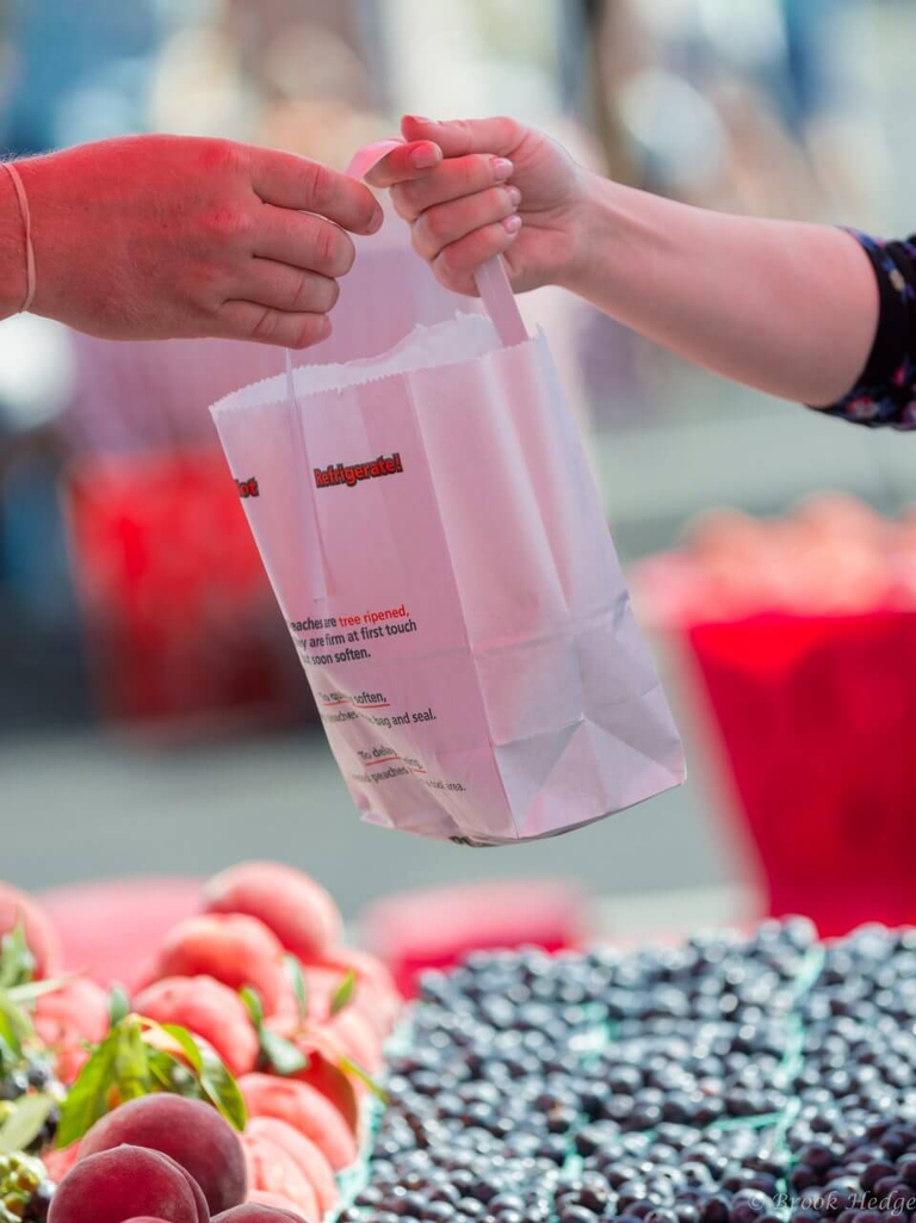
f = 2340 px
I want to know how far the paper bag handle located at (483,275) is from the camera.
=> About 1.03 m.
hey which is further back, the red plastic crate located at (175,592) or point (122,183)
=> The red plastic crate located at (175,592).
between point (899,882) and point (685,170) which is further from camera
=> Point (685,170).
How far away from the viewer does point (183,594) sit?
=> About 3.50 m.
The paper bag handle located at (483,275) to the red plastic crate located at (175,592), how far?
=> About 2.51 m.
